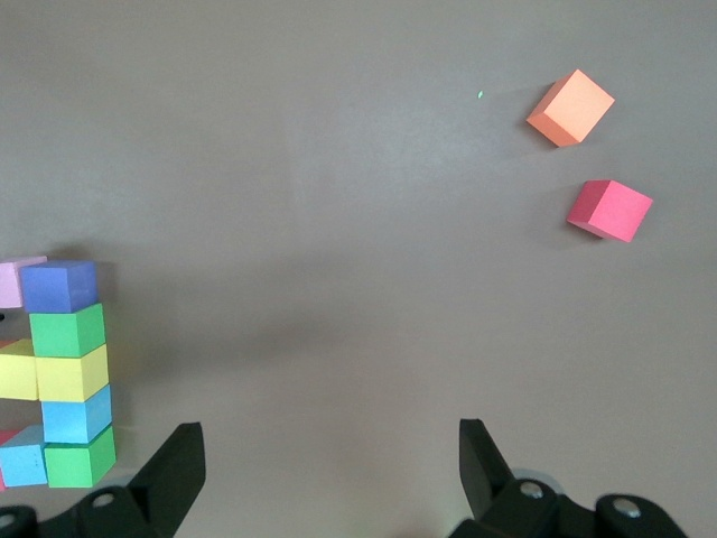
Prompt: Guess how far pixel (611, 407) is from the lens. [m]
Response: approximately 0.646m

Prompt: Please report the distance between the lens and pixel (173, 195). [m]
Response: approximately 0.589m

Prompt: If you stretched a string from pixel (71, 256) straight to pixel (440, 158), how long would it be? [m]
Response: approximately 0.531m

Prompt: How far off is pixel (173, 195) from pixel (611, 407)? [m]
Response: approximately 0.706m

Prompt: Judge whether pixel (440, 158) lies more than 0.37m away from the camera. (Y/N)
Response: Y

